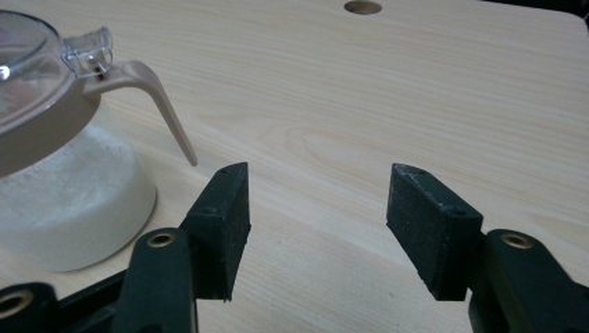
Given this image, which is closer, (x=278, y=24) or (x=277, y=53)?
(x=277, y=53)

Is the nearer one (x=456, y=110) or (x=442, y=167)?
(x=442, y=167)

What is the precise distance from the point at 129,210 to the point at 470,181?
0.21 meters

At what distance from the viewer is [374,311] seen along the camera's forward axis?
0.486 ft

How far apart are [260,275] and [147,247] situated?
0.350ft

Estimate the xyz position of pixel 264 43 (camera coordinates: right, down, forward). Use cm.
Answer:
(-3.2, -13.5, 33.3)

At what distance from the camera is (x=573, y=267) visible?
16.0cm

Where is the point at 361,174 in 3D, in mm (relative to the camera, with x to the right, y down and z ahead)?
(46, 5, 206)

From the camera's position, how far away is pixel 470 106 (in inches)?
9.97

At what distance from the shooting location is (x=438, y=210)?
0.07 meters

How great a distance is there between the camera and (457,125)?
237 mm

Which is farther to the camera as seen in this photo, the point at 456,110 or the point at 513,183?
the point at 456,110

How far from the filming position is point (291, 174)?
208mm

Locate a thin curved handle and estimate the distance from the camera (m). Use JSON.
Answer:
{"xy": [163, 100], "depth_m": 0.147}

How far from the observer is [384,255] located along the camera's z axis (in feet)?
0.55

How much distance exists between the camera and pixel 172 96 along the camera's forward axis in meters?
0.27

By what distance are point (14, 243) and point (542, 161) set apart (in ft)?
1.03

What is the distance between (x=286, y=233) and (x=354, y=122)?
0.11 m
